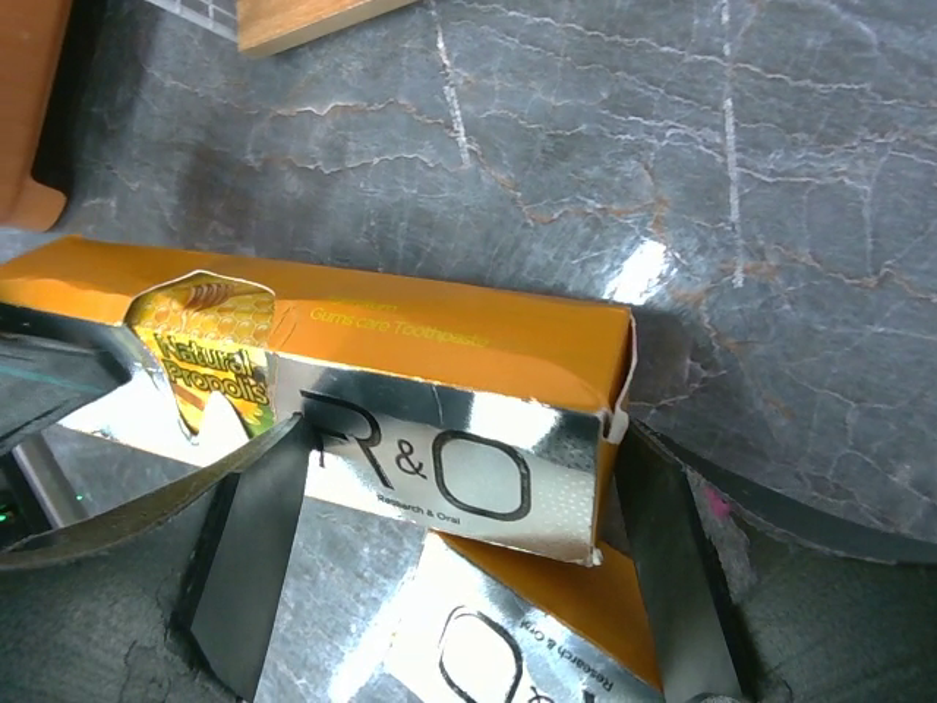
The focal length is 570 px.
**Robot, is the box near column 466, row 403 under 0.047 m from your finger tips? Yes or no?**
Yes.

